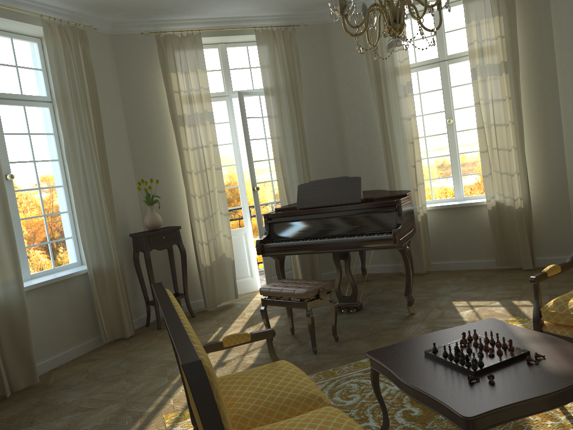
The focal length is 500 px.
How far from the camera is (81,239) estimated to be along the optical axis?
5081 mm

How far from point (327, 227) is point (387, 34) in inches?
107

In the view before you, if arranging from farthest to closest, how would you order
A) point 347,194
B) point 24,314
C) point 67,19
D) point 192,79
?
point 192,79 > point 67,19 > point 347,194 > point 24,314

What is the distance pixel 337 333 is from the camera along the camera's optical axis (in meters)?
4.65

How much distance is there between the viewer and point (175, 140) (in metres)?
6.02

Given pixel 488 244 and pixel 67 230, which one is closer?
pixel 67 230

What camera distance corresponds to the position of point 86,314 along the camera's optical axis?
5.26 metres

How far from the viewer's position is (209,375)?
1385 millimetres

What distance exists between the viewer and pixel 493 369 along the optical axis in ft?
7.72

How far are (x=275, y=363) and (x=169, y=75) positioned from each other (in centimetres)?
442

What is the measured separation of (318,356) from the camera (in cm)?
417

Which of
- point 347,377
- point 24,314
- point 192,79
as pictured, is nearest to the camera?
point 347,377

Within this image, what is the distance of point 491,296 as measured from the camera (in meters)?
5.11

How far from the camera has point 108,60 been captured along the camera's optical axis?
587 centimetres

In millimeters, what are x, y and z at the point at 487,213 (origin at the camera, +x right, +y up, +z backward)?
(2508, 24, -6187)

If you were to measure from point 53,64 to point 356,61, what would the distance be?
12.2ft

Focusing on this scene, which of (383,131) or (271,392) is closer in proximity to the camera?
(271,392)

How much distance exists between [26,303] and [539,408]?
4055mm

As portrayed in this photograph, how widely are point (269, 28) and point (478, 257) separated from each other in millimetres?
4019

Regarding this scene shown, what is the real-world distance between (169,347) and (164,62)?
131 inches

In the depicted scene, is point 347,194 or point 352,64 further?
point 352,64

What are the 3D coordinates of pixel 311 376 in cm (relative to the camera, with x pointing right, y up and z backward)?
(19, -122, -375)

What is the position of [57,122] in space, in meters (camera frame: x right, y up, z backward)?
(-2.54, 1.03, -5.50)
